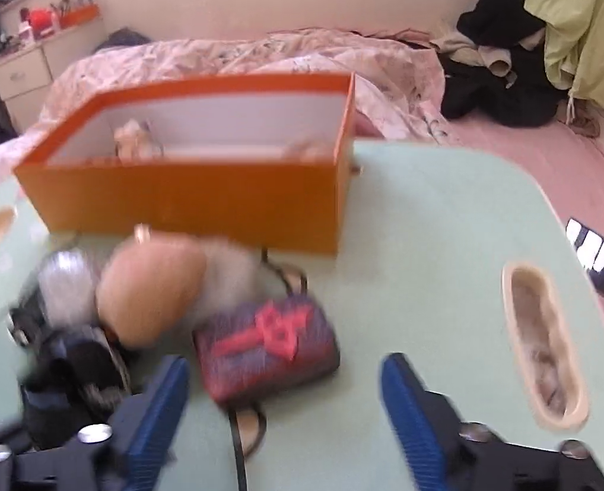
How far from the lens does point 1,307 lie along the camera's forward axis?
196 mm

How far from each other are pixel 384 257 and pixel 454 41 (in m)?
1.02

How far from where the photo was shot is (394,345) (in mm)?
172

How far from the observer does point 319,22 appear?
1.28 metres

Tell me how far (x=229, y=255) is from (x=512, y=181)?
9.14 inches

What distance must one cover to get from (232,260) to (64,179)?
0.14 meters

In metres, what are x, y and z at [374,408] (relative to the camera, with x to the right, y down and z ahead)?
(0.034, 0.073, 0.150)

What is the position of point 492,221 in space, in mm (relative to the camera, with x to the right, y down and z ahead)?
(133, -18, 229)

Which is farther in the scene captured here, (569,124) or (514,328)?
(569,124)

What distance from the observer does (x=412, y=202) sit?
0.25 metres

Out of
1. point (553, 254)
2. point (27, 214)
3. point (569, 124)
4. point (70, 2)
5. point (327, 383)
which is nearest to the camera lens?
point (327, 383)

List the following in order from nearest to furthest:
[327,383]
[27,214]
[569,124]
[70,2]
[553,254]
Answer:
[327,383] → [553,254] → [27,214] → [569,124] → [70,2]

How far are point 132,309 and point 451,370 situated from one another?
0.492ft

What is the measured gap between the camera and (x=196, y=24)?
4.432 ft

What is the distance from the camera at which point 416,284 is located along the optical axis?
0.20m

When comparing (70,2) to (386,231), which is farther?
(70,2)

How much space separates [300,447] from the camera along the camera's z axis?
139mm

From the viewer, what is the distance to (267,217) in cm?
20.3

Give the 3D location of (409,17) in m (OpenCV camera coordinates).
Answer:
(0.433, -0.898, 1.183)

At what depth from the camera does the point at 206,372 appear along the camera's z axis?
141mm

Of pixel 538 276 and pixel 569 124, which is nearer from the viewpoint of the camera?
pixel 538 276

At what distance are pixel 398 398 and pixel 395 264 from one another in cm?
12.5

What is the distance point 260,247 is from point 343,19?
1.39 metres
